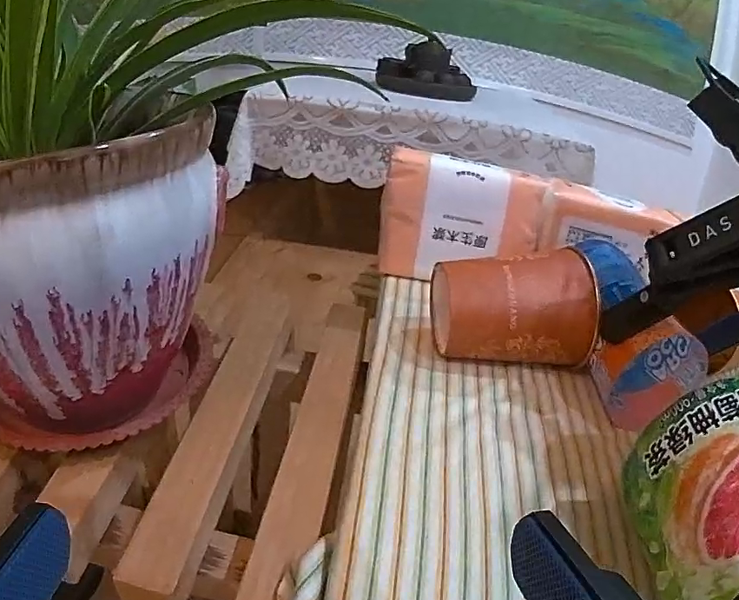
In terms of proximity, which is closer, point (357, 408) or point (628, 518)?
point (628, 518)

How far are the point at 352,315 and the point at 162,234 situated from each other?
0.646ft

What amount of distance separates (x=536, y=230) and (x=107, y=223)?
0.917 ft

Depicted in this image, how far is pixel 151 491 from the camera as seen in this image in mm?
235

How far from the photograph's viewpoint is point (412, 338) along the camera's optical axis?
1.043ft

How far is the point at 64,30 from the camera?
8.16 inches

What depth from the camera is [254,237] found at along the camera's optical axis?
1.140 metres

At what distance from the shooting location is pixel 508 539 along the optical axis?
201mm

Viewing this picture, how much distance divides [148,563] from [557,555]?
0.567ft

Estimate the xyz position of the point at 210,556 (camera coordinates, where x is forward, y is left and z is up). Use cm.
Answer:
(20.7, 6.7, -11.2)

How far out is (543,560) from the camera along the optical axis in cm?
9.3

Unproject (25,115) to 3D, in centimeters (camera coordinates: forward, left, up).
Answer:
(15.9, 12.3, 7.2)

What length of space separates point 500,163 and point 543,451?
84.4 cm

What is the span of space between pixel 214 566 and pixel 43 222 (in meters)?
0.157

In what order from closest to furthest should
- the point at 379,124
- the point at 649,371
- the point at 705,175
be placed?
the point at 649,371, the point at 379,124, the point at 705,175

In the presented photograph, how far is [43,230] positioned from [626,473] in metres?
0.250

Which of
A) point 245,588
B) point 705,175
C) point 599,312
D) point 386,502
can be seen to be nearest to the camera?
point 245,588

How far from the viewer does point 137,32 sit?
205 millimetres

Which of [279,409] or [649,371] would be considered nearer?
[649,371]

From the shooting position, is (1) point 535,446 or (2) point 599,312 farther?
(2) point 599,312

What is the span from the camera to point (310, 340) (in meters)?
0.352

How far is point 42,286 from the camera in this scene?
16.4 cm

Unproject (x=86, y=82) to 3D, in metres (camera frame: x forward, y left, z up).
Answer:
(0.195, 0.118, 0.098)
